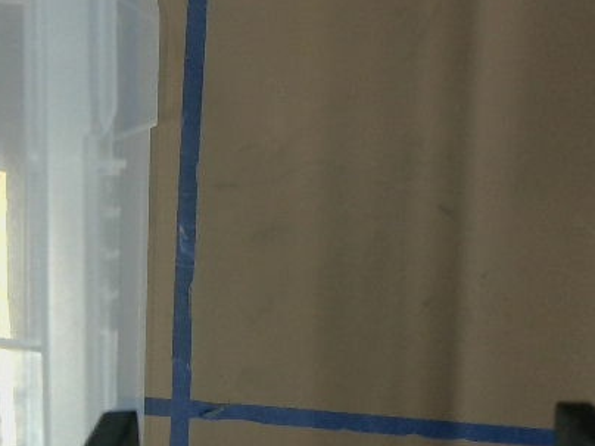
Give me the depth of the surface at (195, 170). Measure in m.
0.347
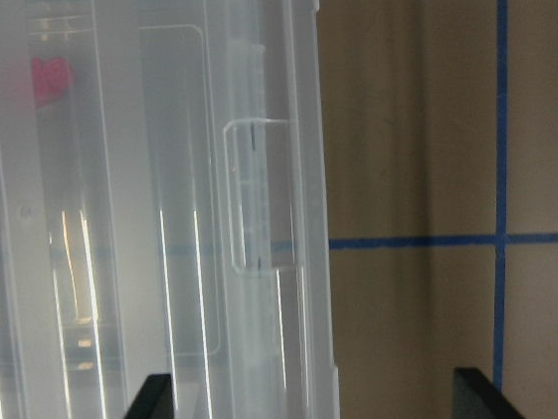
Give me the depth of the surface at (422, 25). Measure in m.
0.432
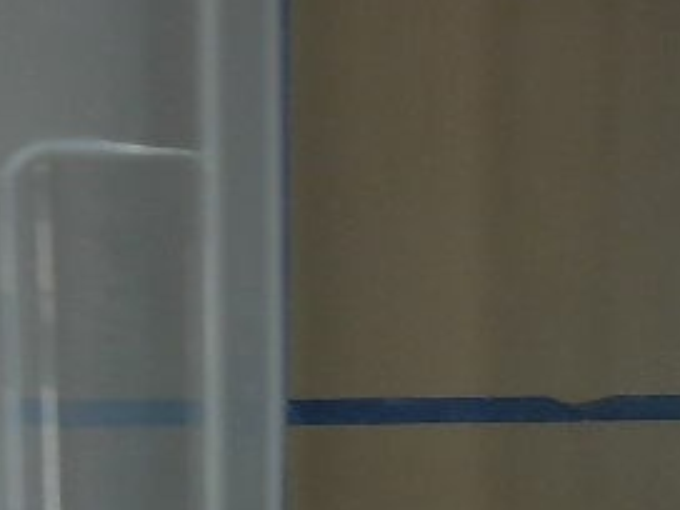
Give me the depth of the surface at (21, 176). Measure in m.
0.419
